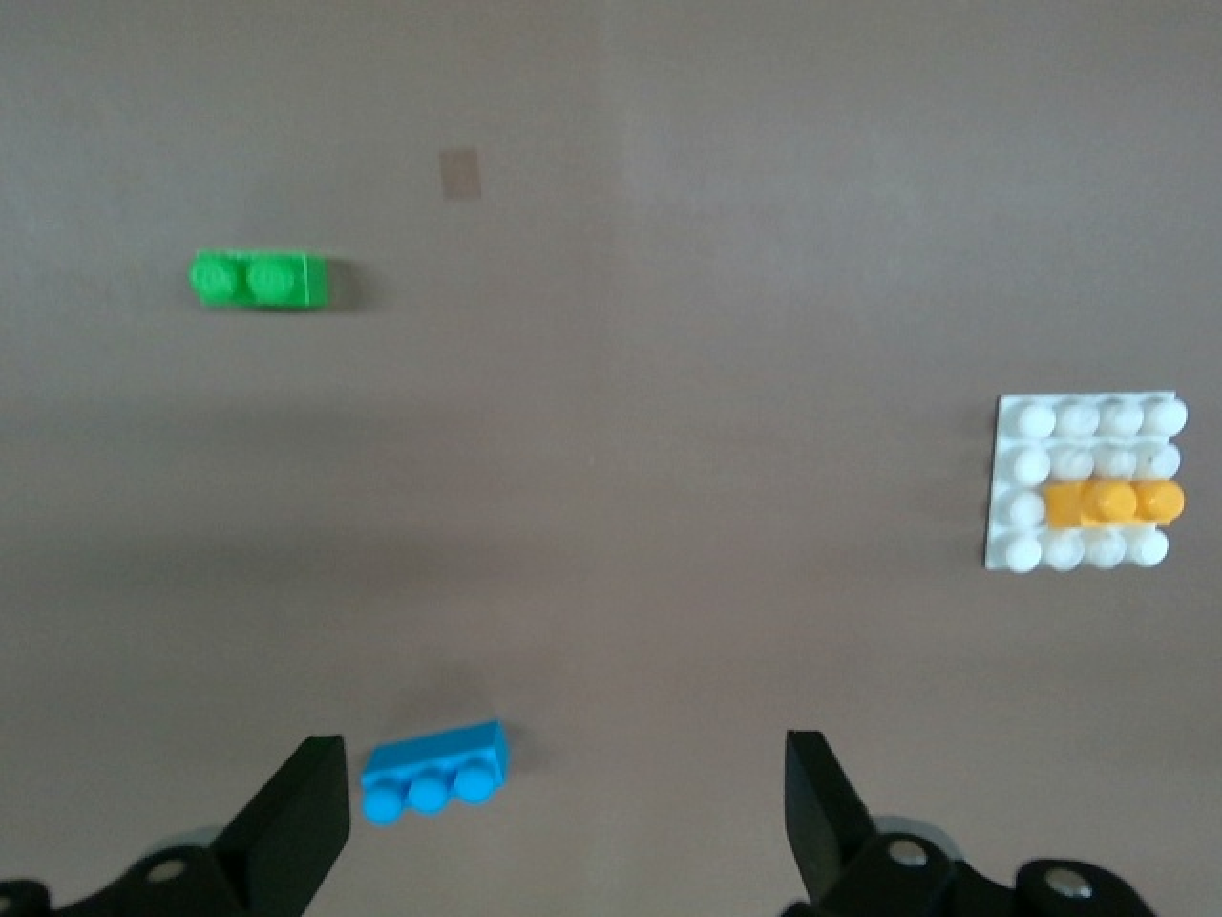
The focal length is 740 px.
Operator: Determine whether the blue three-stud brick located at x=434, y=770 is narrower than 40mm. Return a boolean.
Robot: false
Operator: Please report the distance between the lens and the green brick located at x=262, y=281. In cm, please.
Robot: 41.7
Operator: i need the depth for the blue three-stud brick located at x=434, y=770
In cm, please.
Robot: 50.9
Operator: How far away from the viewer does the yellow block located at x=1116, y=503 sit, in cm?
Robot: 46.9
